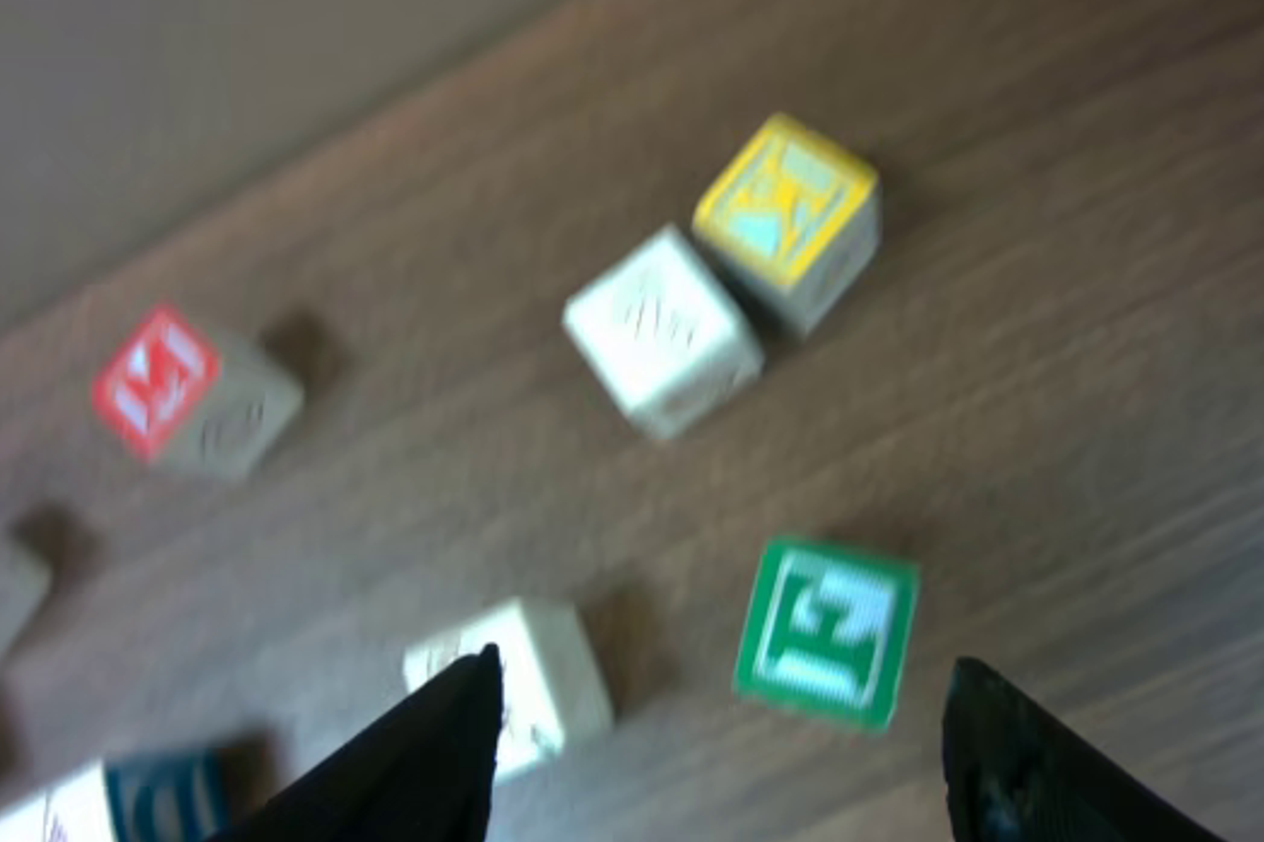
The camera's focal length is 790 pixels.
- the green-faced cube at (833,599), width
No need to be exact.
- 3 cm
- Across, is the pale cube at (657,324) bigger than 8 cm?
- No
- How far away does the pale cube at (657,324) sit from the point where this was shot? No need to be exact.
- 17 cm
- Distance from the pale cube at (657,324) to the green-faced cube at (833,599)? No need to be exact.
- 7 cm
